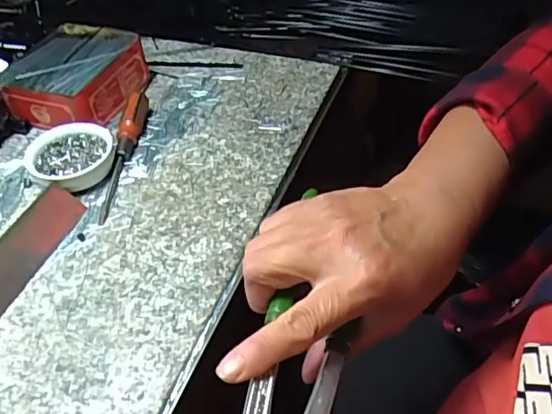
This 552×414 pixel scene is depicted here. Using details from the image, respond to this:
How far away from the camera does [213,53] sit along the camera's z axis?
0.635 meters

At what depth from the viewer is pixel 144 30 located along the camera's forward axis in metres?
0.660

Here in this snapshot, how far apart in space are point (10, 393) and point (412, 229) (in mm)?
271

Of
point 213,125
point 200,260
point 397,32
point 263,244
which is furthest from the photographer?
point 397,32

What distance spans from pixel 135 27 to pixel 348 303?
522mm

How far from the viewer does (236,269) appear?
1.335 feet

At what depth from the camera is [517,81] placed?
341 millimetres

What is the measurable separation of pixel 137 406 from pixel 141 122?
281 millimetres

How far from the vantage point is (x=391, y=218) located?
28.1cm

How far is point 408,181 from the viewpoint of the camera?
1.000ft

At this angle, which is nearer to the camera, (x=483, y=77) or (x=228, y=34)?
(x=483, y=77)

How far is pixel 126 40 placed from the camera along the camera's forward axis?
0.572m

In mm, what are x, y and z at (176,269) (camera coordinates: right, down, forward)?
(-75, 48, 409)

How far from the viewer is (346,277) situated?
25.3 centimetres

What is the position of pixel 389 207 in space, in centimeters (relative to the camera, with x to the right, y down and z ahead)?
(6.2, 0.0, 28.8)

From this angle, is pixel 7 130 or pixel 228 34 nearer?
pixel 7 130

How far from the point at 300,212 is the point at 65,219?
0.246 m

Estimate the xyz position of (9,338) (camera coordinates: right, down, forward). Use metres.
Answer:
(-0.182, 0.091, 0.376)

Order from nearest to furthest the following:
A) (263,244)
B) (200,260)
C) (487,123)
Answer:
1. (263,244)
2. (487,123)
3. (200,260)

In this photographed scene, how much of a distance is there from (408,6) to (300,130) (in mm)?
219

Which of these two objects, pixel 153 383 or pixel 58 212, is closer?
pixel 153 383

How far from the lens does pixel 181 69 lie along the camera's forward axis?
611 millimetres
